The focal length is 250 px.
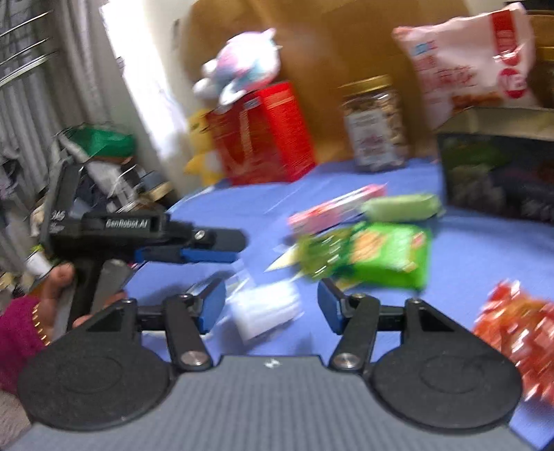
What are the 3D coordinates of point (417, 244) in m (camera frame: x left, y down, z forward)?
(-0.121, 0.019, 0.185)

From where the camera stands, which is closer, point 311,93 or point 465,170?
point 465,170

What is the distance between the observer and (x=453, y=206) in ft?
0.728

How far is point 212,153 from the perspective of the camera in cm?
62.6

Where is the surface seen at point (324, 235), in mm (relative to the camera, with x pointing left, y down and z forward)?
(-57, 14, 258)

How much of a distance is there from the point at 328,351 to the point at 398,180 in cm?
27.6

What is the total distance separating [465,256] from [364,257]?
0.285ft

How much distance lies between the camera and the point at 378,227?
215 mm

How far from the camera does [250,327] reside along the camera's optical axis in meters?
0.164

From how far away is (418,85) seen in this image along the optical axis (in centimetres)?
33.6

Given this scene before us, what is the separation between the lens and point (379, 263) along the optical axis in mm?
179

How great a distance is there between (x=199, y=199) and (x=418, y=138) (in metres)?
0.499

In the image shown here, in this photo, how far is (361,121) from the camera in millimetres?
364

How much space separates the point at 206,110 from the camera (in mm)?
580

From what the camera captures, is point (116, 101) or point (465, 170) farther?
point (116, 101)

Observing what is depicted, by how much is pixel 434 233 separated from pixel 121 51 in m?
1.009

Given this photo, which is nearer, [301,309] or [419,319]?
[419,319]
